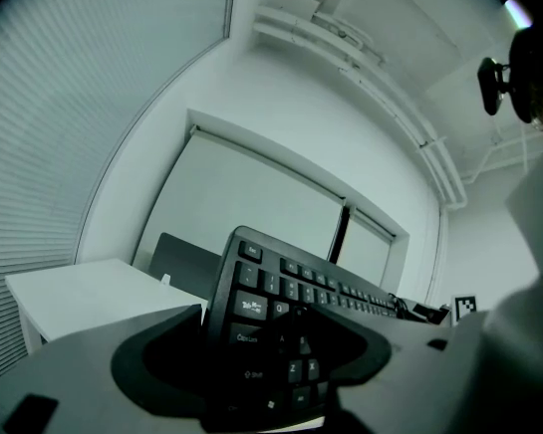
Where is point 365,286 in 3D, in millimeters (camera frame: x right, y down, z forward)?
(108, 76, 148)

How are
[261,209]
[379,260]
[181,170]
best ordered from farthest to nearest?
[379,260] → [261,209] → [181,170]

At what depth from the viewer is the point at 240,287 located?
0.305 ft

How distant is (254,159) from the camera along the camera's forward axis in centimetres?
67.1

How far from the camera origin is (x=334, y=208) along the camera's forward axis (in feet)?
2.891

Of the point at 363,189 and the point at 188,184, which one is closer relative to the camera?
the point at 188,184

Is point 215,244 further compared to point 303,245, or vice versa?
point 303,245

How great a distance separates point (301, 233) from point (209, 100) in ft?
2.565

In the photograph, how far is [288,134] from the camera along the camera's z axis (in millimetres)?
682

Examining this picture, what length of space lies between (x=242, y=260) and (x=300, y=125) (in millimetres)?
782

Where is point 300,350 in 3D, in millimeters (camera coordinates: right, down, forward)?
(22, 92, 81)

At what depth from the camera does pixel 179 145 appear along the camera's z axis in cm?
53.9

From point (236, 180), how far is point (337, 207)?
61.0 centimetres

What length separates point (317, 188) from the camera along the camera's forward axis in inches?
32.44

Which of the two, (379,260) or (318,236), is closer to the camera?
(318,236)

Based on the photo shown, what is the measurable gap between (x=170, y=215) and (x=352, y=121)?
3.583 feet

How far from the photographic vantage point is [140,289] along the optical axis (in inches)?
13.47

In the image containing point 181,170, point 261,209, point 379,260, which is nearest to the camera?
point 181,170

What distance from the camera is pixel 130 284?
0.326 m

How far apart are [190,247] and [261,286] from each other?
0.455 m

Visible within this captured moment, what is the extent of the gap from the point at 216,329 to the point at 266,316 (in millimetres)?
34

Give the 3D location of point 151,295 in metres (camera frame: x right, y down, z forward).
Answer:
(-0.377, 0.245, 0.353)

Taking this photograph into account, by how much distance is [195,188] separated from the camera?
23.02 inches
